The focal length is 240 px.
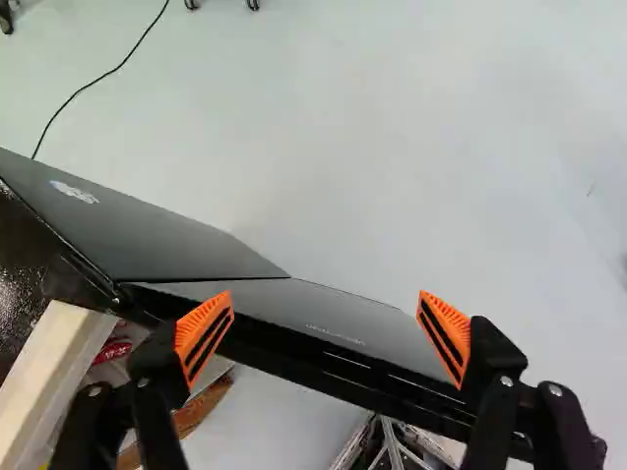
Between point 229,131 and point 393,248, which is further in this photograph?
point 229,131

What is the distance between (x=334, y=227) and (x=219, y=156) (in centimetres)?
67.9

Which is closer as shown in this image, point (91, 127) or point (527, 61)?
point (527, 61)

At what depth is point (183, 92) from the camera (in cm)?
131.0

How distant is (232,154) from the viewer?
3.915 ft

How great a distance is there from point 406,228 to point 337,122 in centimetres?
60.0

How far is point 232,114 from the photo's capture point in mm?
1236

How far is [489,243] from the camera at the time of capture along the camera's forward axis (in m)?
0.93

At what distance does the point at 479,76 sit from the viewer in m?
1.08

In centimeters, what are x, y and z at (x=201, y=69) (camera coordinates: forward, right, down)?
(131.9, -60.5, -89.5)

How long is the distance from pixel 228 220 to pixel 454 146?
1077 mm

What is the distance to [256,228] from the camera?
1.10 meters

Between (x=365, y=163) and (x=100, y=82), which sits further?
(x=100, y=82)

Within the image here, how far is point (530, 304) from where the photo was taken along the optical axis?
2.829 ft

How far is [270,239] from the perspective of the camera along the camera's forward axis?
3.545 ft

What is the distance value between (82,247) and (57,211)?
10.2 centimetres

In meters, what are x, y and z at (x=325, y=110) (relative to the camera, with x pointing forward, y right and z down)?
(1.161, 0.058, -0.601)
